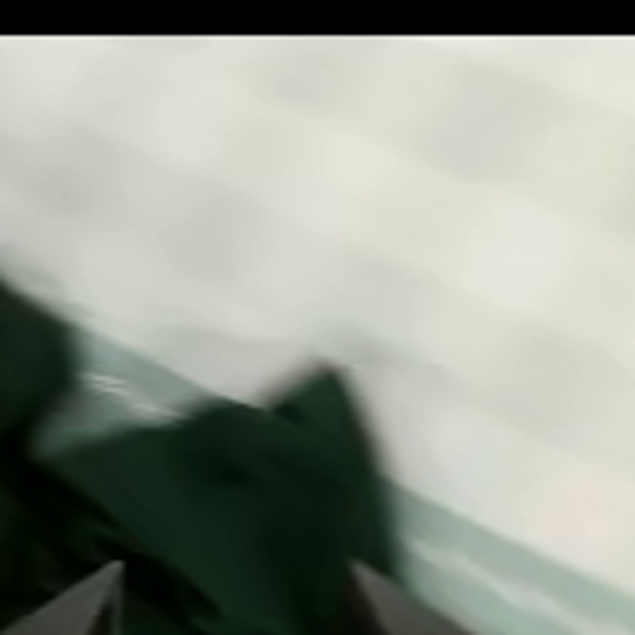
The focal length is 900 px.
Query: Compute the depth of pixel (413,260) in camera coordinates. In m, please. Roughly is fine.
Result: 0.36 m
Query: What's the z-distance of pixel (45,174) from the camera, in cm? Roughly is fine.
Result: 41 cm
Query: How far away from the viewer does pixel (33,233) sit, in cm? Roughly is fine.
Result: 41 cm
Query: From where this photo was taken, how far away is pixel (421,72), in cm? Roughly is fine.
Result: 35 cm
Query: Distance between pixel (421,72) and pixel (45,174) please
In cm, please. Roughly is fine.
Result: 17 cm
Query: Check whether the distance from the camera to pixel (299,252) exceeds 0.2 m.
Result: Yes
